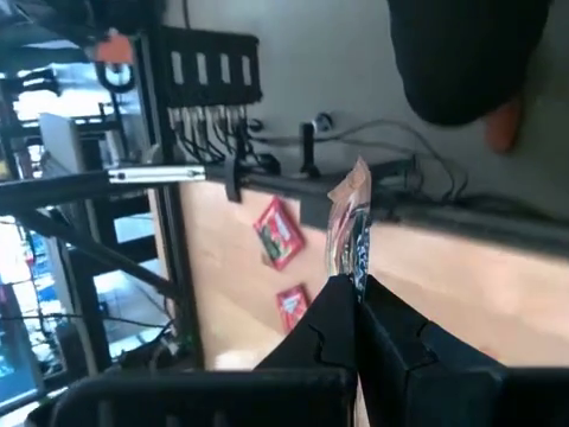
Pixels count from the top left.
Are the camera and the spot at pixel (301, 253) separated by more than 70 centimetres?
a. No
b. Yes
a. No
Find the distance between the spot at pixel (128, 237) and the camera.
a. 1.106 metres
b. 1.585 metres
a. 1.106 metres
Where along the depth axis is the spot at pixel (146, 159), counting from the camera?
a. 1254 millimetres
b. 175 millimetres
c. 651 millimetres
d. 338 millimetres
c. 651 millimetres
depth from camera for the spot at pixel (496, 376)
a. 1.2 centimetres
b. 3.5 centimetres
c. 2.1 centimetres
b. 3.5 centimetres
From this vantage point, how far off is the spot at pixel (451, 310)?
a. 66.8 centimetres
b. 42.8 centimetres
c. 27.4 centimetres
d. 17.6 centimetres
c. 27.4 centimetres
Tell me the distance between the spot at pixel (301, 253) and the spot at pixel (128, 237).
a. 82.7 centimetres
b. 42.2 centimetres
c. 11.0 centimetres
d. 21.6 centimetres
a. 82.7 centimetres
